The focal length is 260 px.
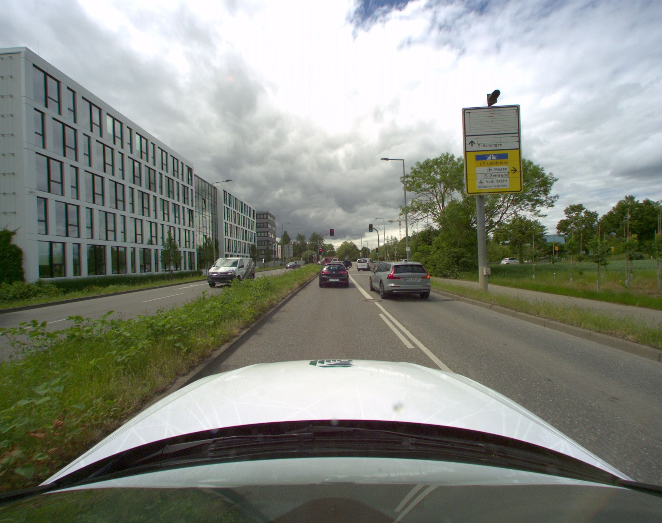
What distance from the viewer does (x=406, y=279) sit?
9597 mm

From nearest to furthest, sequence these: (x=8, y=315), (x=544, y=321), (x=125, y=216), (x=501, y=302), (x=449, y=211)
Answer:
1. (x=544, y=321)
2. (x=501, y=302)
3. (x=8, y=315)
4. (x=449, y=211)
5. (x=125, y=216)

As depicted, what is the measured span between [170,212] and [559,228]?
62329 mm

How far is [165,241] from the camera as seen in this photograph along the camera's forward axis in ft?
120

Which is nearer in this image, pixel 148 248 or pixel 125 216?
pixel 125 216

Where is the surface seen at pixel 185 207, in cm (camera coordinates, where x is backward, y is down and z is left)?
(-4220, -858, 2349)

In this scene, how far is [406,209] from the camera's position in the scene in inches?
1023

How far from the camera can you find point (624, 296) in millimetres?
11637

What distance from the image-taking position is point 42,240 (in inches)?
826

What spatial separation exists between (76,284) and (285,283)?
71.2ft

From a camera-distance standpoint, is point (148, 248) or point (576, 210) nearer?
point (148, 248)

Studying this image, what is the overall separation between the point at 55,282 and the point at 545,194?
44.1m

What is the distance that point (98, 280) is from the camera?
2468cm

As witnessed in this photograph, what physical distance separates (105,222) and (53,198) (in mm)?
5345

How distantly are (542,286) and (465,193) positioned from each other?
9.82 m

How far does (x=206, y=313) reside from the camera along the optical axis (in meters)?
5.06

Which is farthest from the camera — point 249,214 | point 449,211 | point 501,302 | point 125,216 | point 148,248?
point 249,214

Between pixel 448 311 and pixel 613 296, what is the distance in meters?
9.95

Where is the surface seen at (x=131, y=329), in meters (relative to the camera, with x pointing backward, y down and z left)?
(-3.74, 0.96, 2.85)

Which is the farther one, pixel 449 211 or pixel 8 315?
pixel 449 211

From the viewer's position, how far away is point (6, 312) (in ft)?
29.5

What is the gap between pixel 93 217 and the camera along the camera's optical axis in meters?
25.6

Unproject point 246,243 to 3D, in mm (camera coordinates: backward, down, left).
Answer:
(-71489, -4735, 23145)
